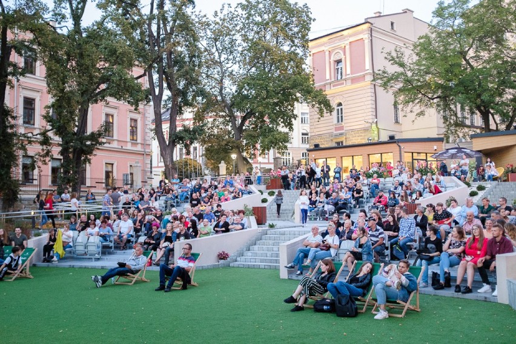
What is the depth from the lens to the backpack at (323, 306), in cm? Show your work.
Edge pixels: (313, 305), (335, 305)
Real size across the line of sight ≈ 38.5 cm
Size in the image = 335 - 313 = 22 px
Focal length ≈ 500 px
Depth = focal length × real size / size in the image = 500 × 38.5 / 22 = 875.0 cm
